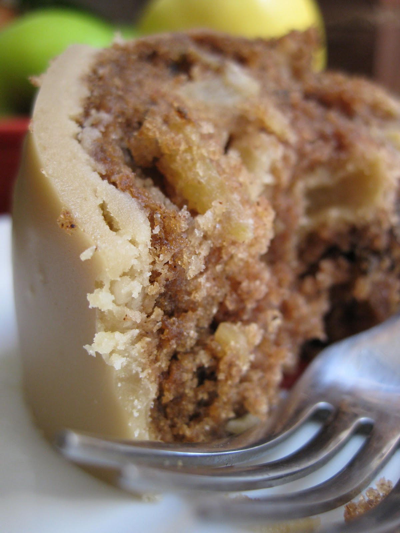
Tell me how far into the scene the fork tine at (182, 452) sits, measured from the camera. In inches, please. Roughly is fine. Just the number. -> 5
